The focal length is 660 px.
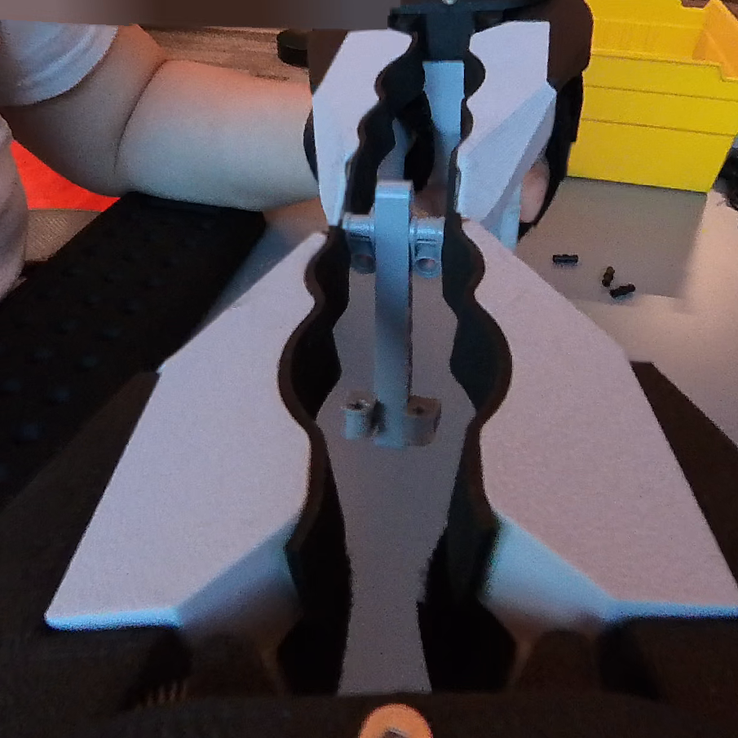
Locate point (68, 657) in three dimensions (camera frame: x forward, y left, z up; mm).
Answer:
(66, 27, -25)

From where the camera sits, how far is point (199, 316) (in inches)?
14.36

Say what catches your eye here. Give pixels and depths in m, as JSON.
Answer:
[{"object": "grey table", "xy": [728, 270], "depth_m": 0.410}]

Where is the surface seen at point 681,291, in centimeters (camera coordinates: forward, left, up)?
(39.2, -19.5, 5.1)

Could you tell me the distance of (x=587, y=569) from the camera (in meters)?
0.069

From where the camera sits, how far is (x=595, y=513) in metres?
0.074

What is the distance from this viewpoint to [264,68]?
8.919 ft

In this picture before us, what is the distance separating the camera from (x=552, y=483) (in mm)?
78

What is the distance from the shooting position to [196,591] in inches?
2.74

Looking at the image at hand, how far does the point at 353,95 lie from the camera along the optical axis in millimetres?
185

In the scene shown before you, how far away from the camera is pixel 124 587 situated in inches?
2.78
